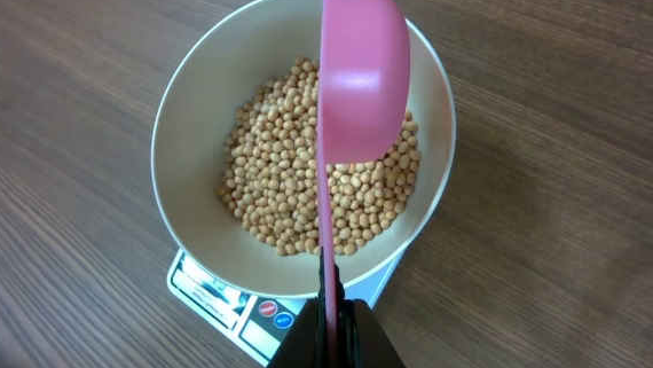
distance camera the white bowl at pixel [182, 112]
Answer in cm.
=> The camera is 23.0cm from the white bowl at pixel [182, 112].
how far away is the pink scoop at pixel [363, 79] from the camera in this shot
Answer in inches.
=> Looks like 4.2in.
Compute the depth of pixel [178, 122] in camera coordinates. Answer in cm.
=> Its depth is about 22.8cm.
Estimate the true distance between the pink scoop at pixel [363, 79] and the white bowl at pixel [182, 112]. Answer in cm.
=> It's about 15.8cm.
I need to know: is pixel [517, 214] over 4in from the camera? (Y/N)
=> Y.
